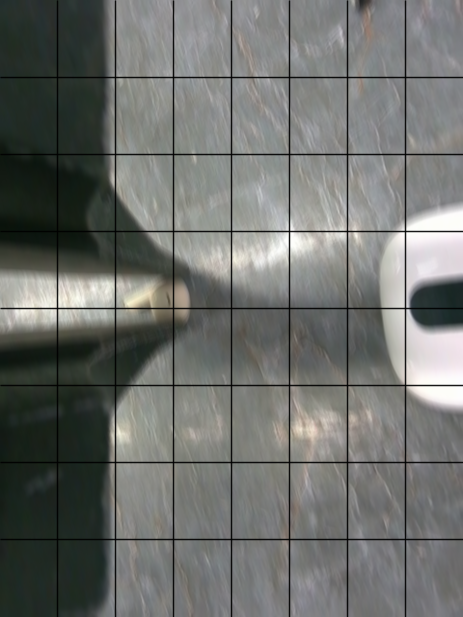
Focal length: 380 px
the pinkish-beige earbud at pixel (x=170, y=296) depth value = 148 millimetres
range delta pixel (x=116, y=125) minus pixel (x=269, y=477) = 47 millimetres
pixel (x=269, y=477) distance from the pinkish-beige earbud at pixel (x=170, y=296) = 75 millimetres
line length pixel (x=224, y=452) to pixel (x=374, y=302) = 76 millimetres
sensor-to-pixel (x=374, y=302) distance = 122 millimetres
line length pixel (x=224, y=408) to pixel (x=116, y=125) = 139 millimetres
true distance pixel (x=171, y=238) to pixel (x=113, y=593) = 148 millimetres
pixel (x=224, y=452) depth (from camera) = 138 millimetres
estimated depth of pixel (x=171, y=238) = 158 millimetres
